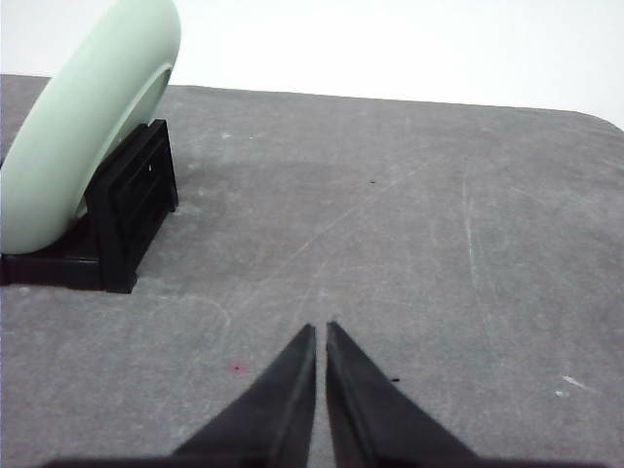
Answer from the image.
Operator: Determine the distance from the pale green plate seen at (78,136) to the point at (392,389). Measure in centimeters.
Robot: 19.9
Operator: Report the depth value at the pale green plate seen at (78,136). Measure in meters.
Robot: 0.215
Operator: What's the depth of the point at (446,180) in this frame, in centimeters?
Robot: 46.6
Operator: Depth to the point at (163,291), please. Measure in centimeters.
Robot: 30.0
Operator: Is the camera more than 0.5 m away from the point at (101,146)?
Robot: No.
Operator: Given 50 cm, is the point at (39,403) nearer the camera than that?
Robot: Yes.
